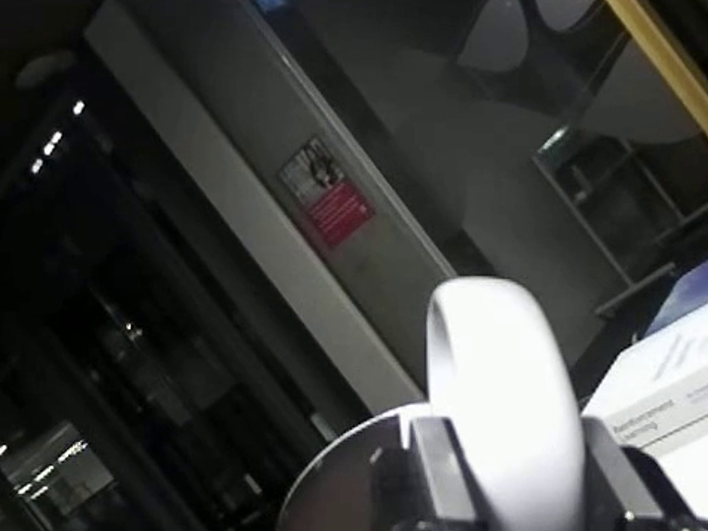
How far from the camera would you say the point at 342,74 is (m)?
Somewhere near 4.79 m.
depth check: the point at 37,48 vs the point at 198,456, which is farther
It would be the point at 198,456.
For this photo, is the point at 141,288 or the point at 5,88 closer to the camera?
That would be the point at 5,88.
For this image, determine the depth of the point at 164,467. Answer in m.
It's 5.98 m away.
